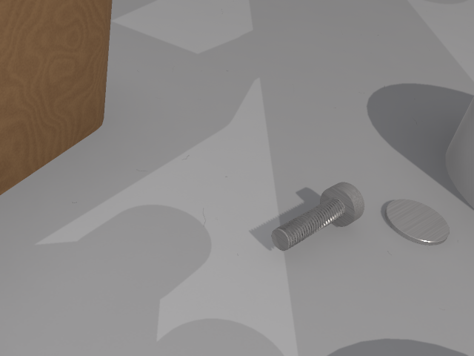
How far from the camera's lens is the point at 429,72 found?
0.355 m

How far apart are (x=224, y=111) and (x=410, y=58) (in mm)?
170

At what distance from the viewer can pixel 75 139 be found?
0.698 feet

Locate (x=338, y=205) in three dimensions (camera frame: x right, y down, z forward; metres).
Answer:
(0.036, 0.010, 0.198)

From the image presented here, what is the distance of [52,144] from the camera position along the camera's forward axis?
0.200m

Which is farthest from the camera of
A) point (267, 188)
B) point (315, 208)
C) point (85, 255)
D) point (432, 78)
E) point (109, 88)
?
point (432, 78)

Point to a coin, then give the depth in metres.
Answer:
(417, 222), 0.215 metres

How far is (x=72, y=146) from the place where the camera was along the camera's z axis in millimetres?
212

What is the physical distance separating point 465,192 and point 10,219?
18.2 centimetres

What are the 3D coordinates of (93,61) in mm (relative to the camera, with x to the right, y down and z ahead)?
(-53, -43, 203)

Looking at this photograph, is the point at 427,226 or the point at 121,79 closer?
the point at 427,226

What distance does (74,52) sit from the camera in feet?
0.622

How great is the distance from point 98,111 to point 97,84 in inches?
0.51

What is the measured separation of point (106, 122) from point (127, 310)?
100 millimetres

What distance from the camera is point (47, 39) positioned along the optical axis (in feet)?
0.570

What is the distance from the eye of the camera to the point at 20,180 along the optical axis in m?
0.190

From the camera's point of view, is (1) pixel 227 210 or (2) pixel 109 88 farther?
(2) pixel 109 88

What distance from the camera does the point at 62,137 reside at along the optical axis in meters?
0.204
